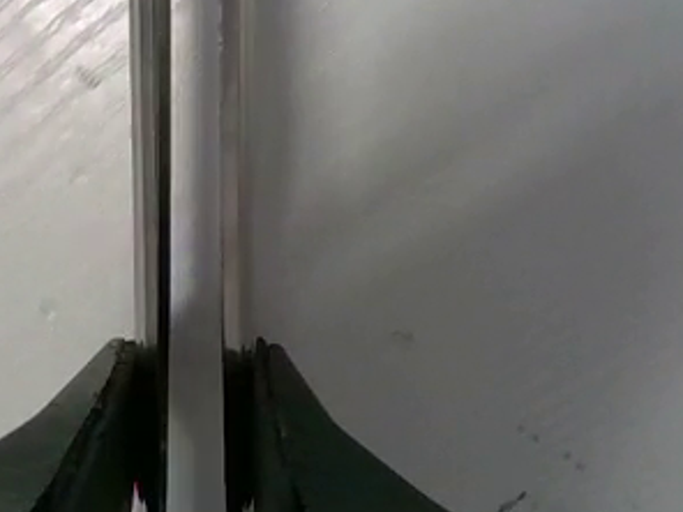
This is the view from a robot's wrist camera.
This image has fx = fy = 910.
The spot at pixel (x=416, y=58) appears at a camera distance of 5.5 in.
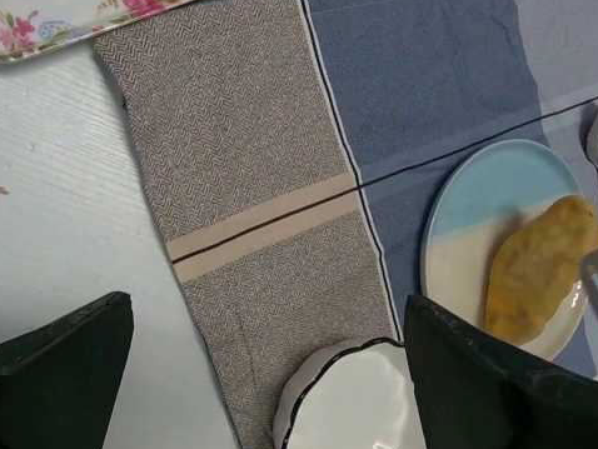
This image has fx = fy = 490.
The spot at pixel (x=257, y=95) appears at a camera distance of 13.2 in.
